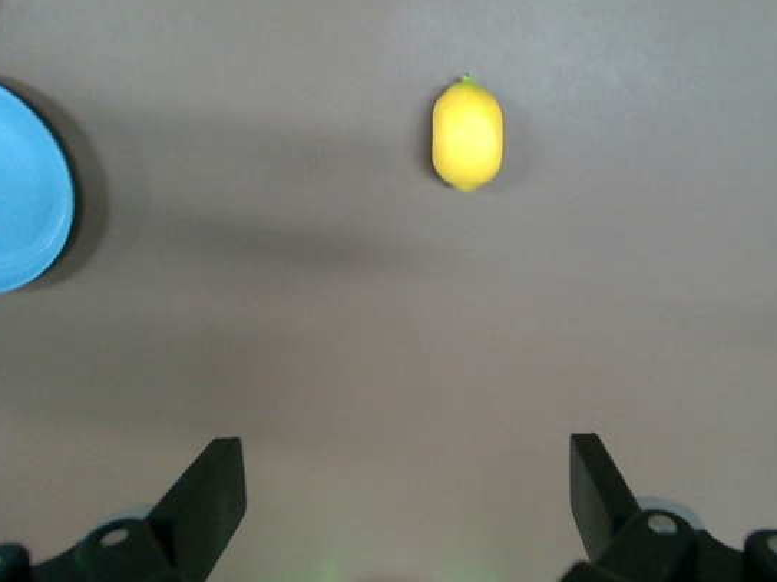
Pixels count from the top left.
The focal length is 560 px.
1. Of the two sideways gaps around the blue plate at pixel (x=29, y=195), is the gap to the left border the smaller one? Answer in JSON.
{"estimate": "yes"}
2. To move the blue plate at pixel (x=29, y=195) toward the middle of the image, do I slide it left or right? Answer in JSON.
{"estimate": "right"}
